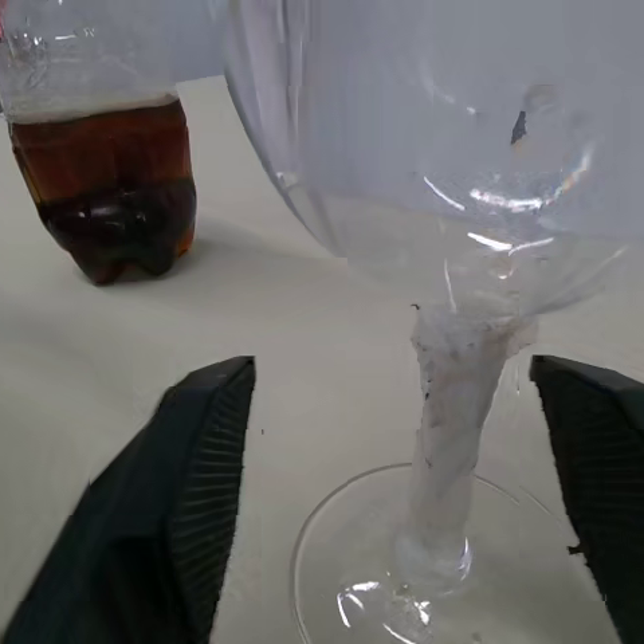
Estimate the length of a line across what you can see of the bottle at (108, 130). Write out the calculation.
Physical size ≈ 7.4 cm
Edges: (15, 154), (183, 111)
Size in the image = √((183 - 15)² + (154 - 111)²) = 173 px
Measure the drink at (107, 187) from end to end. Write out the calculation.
Physical size ≈ 7.2 cm
Edges: (96, 115), (121, 273)
Size in the image = √((121 - 96)² + (273 - 115)²) = 160 px
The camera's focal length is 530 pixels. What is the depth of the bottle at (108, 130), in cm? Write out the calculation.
Distance = focal length × physical size / size in the image = 530 × 7.4 / 173 = 22.7 cm
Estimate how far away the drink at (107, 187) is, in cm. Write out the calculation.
Distance = focal length × physical size / size in the image = 530 × 7.2 / 160 = 23.9 cm
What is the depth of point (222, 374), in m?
0.087
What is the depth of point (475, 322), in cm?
8.3
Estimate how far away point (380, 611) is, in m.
0.124
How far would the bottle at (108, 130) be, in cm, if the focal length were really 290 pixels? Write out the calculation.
Distance = focal length × physical size / size in the image = 290 × 7.4 / 173 = 12.4 cm
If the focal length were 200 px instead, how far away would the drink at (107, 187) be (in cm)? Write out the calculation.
Distance = focal length × physical size / size in the image = 200 × 7.2 / 160 = 9.0 cm
